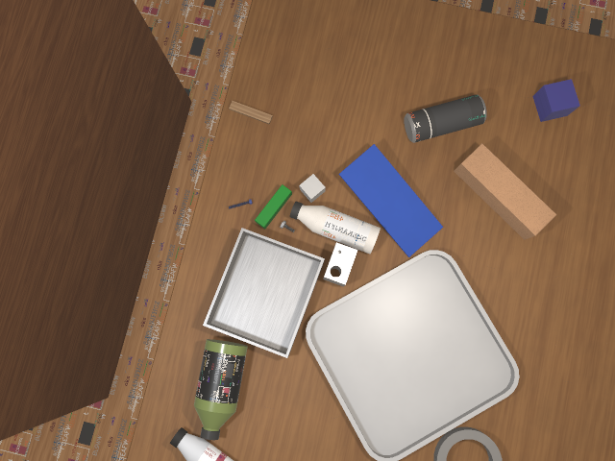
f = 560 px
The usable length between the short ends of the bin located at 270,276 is 164 mm.
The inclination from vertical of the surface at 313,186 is 90 degrees.
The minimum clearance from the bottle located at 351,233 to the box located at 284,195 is 16 mm.
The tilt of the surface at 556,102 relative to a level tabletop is 0 degrees.
